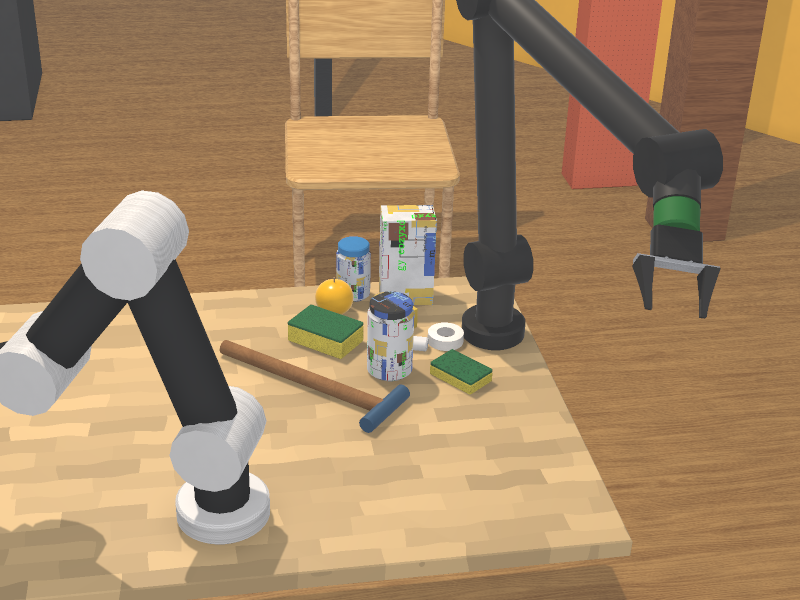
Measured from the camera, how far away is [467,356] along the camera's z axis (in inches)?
82.38

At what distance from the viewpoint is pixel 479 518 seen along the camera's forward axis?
1775 mm

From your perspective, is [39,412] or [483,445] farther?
[483,445]

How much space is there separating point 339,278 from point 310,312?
0.396 ft

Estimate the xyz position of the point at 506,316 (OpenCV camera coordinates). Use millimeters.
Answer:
(184, 29, 2152)

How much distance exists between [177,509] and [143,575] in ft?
0.355

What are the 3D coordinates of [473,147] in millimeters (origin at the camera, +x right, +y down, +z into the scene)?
(262, -543, 4433)

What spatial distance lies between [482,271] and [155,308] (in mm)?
684

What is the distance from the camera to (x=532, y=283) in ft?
11.816

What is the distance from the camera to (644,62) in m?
3.960

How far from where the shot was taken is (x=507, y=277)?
6.883ft

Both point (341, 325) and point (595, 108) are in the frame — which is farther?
point (341, 325)

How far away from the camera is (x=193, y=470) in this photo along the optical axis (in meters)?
1.665

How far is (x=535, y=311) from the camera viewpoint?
3.466m

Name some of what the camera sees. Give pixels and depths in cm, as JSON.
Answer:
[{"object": "jar", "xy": [390, 336], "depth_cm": 201.5}]

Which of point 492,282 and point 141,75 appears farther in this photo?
point 141,75

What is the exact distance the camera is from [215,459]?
1647 millimetres

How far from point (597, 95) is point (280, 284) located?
189.1 centimetres
